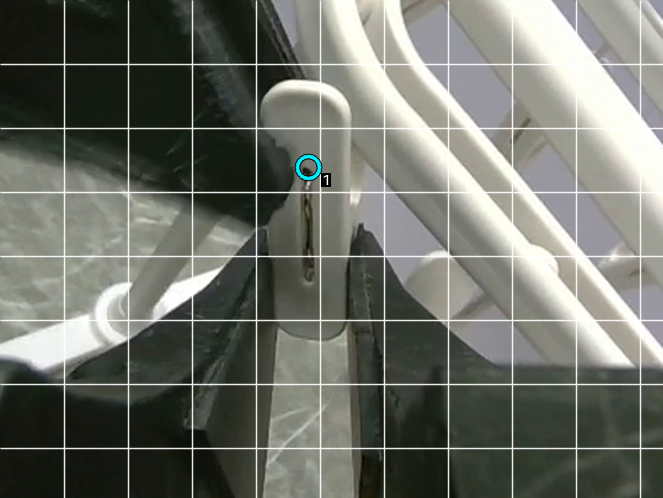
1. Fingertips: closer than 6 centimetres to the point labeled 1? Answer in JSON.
{"result": true}
